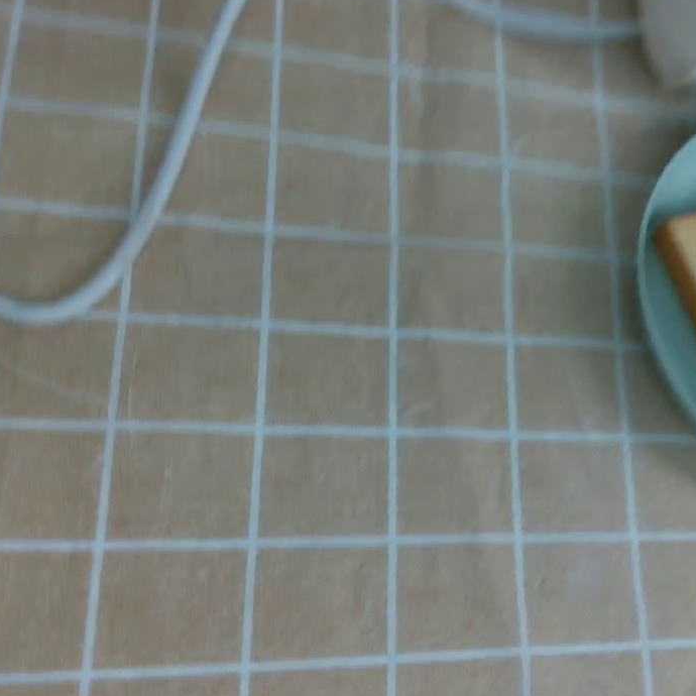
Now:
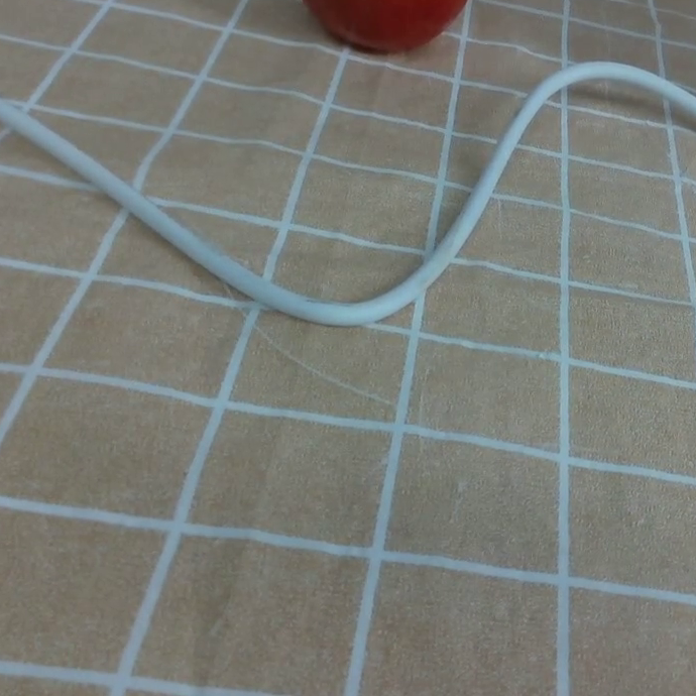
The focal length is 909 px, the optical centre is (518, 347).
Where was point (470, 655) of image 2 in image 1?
[175, 613]
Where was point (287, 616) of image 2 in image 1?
[29, 610]
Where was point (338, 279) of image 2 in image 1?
[46, 265]
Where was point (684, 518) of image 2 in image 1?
[355, 466]
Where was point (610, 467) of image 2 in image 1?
[299, 428]
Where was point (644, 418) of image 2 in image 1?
[333, 373]
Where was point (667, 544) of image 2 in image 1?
[339, 491]
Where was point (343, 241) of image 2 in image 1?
[48, 216]
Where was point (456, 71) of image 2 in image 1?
out of view
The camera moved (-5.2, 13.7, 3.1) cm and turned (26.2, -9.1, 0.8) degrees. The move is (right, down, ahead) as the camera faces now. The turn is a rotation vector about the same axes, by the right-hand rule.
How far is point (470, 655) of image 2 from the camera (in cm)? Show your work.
Same point in image 1: (175, 613)
Lens distortion: small
With the camera's turn undone = (175, 613) rotated by (-26.2, 9.1, -0.8) degrees = (268, 1152)
Disparity in y = 1152 - 655 = 497 px
Pixels from centre = 1152 - 347 = 805 px
Depth = (focal length · move down - pixels from centre · move ahead) / disparity = (909 · 13.7 - 805 · 3.1) / 497 = (12453.3 - 2495.5) / 497 = 9957.8 / 497 = 20.0 cm
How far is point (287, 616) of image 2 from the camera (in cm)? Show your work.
Same point in image 1: (29, 610)
Lens distortion: small
With the camera's turn undone = (29, 610) rotated by (-26.2, 9.1, -0.8) degrees = (104, 1133)
Disparity in y = 1133 - 616 = 517 px
Pixels from centre = 1133 - 347 = 786 px
Depth = (focal length · move down - pixels from centre · move ahead) / disparity = (909 · 13.7 - 786 · 3.1) / 517 = (12453.3 - 2436.6) / 517 = 10016.7 / 517 = 19.4 cm
